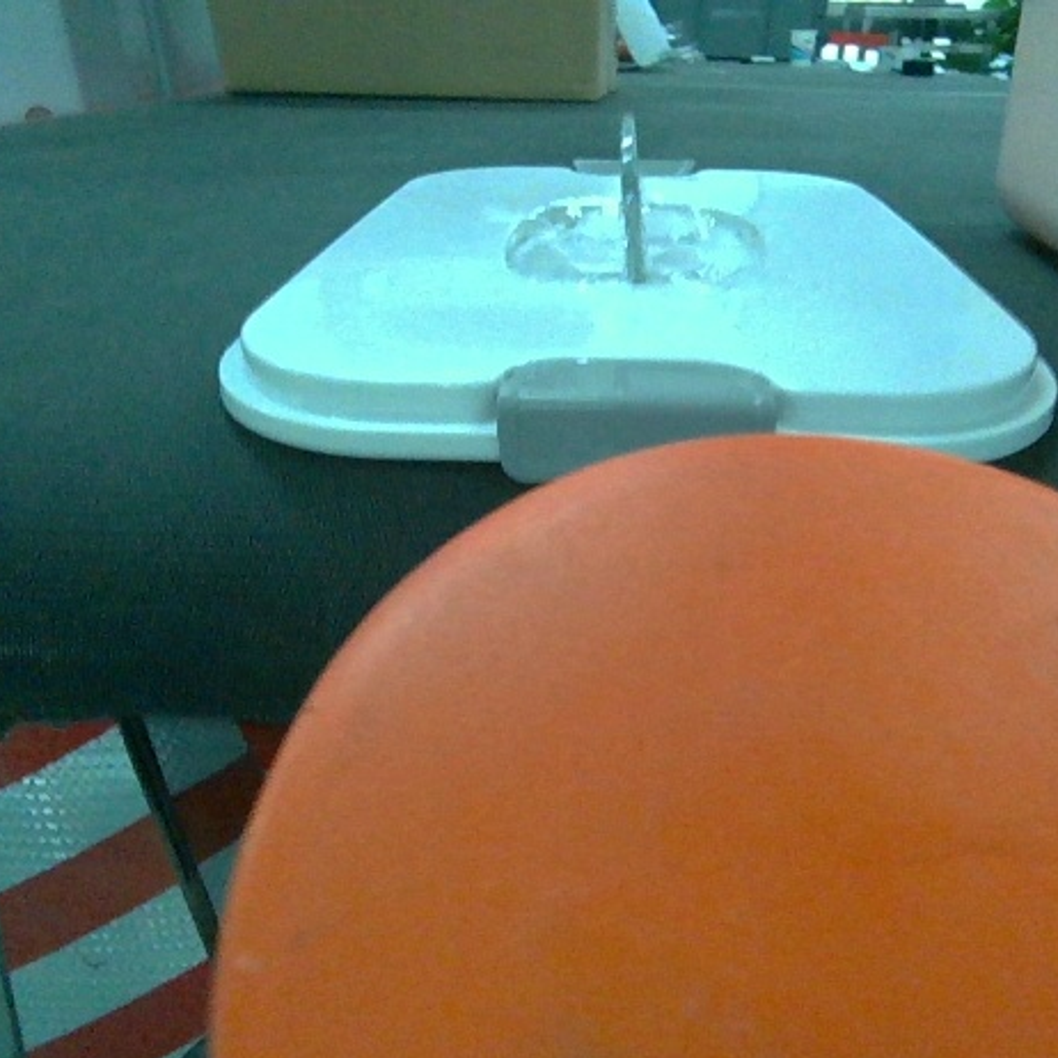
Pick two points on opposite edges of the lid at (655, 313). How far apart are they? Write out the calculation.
Real size ≈ 23.2 cm
Edge pixels: (255, 313), (1006, 313)
Size in the image = 1006 − 255 = 751 px
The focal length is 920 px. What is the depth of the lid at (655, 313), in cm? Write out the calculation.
Distance from the camera = focal length × real size / size in the image = 920 × 23.2 / 751 = 28.4 cm
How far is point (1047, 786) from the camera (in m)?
0.058
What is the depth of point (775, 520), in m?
0.073
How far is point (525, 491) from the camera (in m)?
0.228
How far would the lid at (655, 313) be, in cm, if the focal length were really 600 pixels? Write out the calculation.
Distance from the camera = focal length × real size / size in the image = 600 × 23.2 / 751 = 18.5 cm
